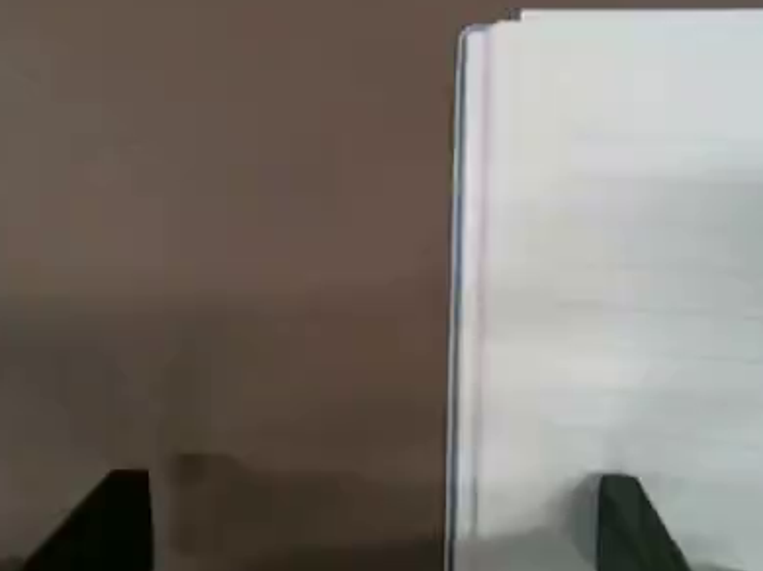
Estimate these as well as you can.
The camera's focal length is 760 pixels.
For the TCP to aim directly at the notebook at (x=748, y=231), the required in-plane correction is 7 cm right and 5 cm up.
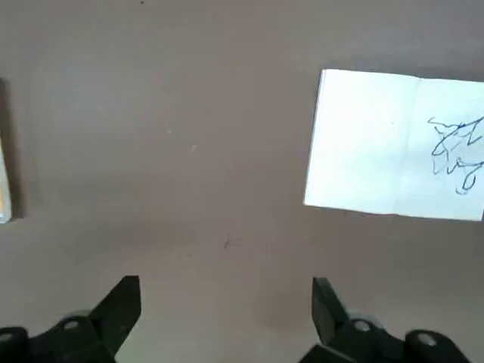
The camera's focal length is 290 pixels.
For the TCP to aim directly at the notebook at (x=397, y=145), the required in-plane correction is 24 cm right and 7 cm up.
